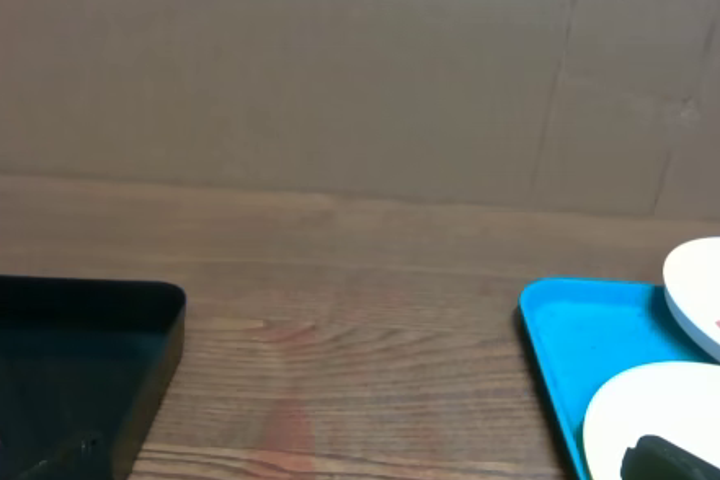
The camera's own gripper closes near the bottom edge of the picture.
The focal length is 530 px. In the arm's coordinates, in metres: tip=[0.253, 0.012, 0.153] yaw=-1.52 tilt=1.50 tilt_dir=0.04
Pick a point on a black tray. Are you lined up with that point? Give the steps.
Black tray: pixel (49, 353)
Where the gripper would land if it went straight down: below the picture
Gap right in the picture ≈ -0.202 m
Gap up in the picture ≈ 0.213 m
Picture right, in the arm's axes = (cos(yaw), sin(yaw)) = (cos(-1.52), sin(-1.52)) = (0.051, -0.999)
Picture up, in the arm's axes = (-sin(yaw), cos(yaw)) = (0.999, 0.051)
Move = gap right × picture right + gap up × picture up = -0.202 × (0.051, -0.999) + 0.213 × (0.999, 0.051) = (0.202, 0.213) m
Goal = tip + move = (0.253, 0.012) + (0.202, 0.213) = (0.455, 0.225) m
Length of the move = √(0.202² + 0.213²) = 0.294 m
Lined up (within 0.02 m)? 0.294 ≥ 0.02, so no
